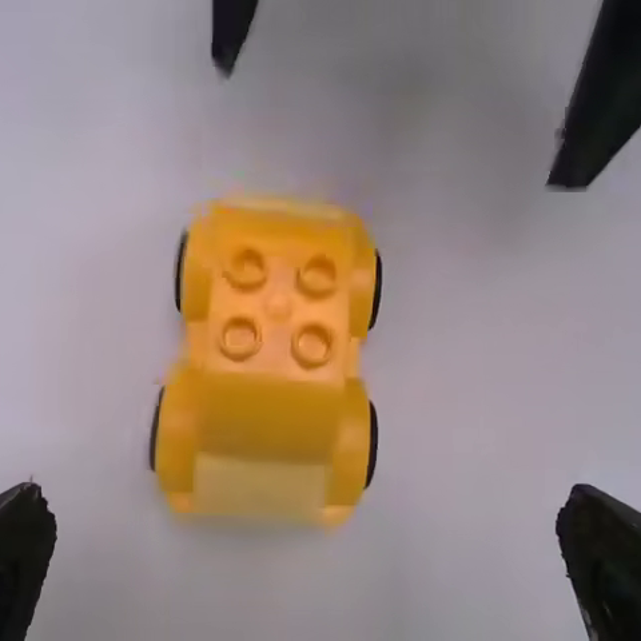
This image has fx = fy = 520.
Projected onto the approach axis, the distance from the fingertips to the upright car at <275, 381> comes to 1.3 inches.
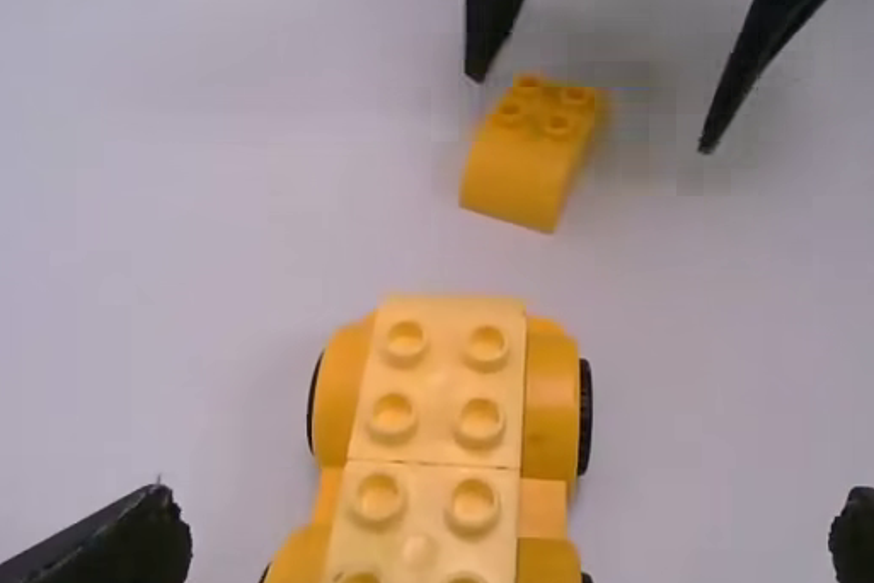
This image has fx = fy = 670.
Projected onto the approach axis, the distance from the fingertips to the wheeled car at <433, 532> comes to 0.5 inches.
